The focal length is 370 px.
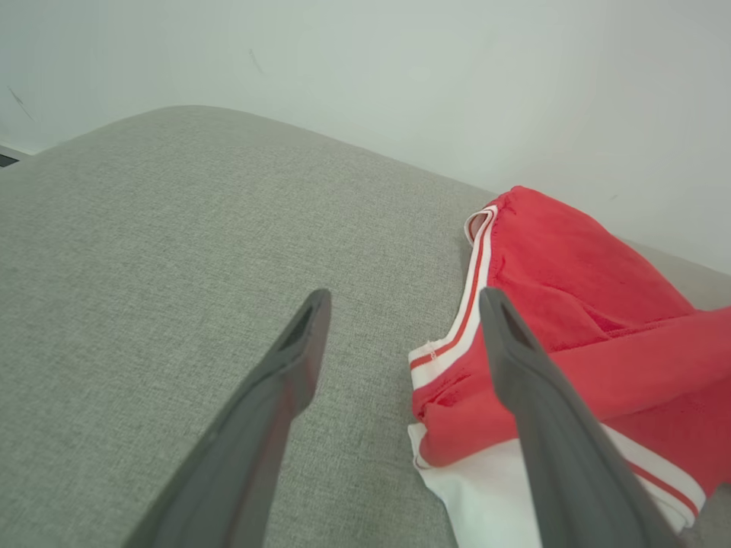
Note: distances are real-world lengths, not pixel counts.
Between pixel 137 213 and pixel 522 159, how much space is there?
497mm

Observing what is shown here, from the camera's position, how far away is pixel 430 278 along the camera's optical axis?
0.255 meters

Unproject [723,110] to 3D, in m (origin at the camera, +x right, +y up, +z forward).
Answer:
(0.475, 0.220, 0.433)

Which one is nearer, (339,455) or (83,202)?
(339,455)

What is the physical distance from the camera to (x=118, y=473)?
149 millimetres

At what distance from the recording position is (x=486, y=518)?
0.140m

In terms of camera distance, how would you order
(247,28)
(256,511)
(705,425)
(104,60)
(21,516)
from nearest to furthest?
(256,511) → (21,516) → (705,425) → (247,28) → (104,60)

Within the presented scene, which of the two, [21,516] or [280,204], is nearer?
[21,516]

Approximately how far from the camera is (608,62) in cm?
44.4

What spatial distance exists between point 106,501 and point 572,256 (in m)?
0.294

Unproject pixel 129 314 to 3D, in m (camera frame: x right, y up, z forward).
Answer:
(-0.122, -0.021, 0.199)

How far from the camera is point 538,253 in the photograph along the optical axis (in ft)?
0.837

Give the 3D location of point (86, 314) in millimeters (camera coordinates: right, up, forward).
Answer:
(-142, -21, 196)

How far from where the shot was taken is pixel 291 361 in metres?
0.082

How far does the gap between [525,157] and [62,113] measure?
2.648 feet

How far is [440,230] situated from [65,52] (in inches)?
28.14

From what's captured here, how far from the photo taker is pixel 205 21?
21.61 inches

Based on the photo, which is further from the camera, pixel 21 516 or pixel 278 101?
pixel 278 101

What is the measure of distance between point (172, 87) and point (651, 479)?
754 millimetres

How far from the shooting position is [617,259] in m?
0.252

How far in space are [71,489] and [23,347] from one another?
77 millimetres

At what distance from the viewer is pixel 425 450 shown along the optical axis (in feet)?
0.514

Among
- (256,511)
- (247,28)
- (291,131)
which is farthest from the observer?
(247,28)
